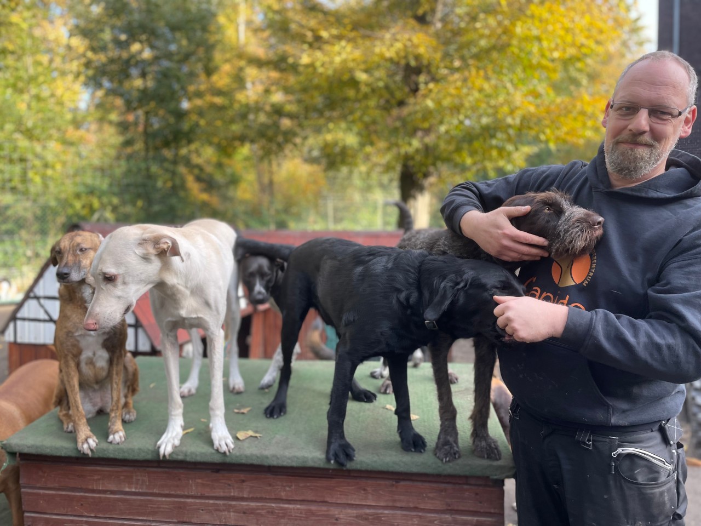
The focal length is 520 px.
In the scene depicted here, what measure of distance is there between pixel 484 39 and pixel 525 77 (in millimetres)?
1461

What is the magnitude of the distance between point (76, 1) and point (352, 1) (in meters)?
9.01

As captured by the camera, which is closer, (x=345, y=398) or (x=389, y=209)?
(x=345, y=398)

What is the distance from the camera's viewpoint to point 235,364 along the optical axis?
4129 millimetres

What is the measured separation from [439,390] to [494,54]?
970 centimetres

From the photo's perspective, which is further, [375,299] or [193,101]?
[193,101]

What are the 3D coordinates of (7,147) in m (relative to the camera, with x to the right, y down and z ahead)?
(-8.02, -2.71, 12.20)

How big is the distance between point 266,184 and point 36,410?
21.0 metres

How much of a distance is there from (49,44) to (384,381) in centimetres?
2225

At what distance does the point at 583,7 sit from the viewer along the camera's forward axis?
33.8 feet

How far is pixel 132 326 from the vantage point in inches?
212

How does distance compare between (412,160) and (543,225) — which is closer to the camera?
(543,225)

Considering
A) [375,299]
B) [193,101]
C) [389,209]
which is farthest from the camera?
[389,209]

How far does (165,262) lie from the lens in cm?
278

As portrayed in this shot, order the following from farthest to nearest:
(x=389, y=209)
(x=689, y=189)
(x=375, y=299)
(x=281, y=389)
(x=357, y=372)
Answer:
(x=389, y=209) → (x=357, y=372) → (x=281, y=389) → (x=375, y=299) → (x=689, y=189)

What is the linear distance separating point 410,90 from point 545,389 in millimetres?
10332

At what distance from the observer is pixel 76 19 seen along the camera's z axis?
51.5ft

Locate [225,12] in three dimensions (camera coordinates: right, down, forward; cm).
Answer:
(-466, -932, 1941)

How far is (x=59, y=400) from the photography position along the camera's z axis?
3.49 metres

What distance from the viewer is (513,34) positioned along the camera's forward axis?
10070 mm

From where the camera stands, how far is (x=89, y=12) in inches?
571

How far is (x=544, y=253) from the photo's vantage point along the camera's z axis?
2.36 meters

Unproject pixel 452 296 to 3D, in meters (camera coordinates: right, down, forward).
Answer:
(0.47, 0.15, 2.41)
